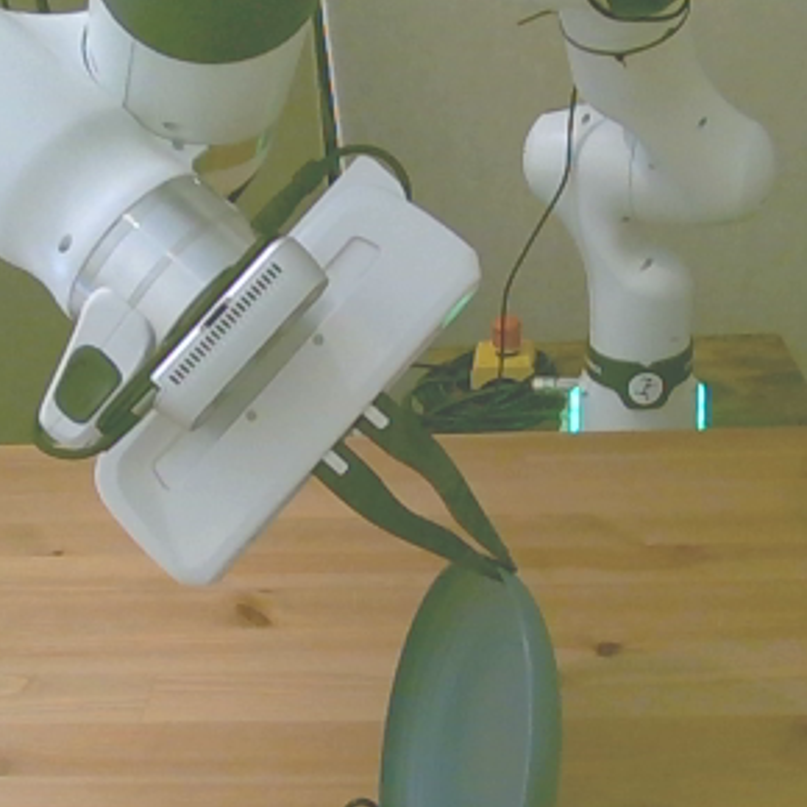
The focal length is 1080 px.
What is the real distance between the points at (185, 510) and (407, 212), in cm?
16.5
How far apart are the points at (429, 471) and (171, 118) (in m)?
0.198
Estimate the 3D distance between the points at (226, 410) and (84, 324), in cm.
6.9
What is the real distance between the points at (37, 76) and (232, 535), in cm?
20.9
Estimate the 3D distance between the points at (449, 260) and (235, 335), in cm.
10.0
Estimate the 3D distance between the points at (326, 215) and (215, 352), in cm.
7.8
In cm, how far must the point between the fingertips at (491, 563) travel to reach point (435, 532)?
3.2
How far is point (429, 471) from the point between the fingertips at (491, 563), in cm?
5.3
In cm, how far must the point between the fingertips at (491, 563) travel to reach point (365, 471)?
7.3
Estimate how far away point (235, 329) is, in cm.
46.6
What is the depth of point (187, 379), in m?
0.477
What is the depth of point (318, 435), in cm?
48.3
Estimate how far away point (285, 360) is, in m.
0.480
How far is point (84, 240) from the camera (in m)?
0.450
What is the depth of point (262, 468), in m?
0.481
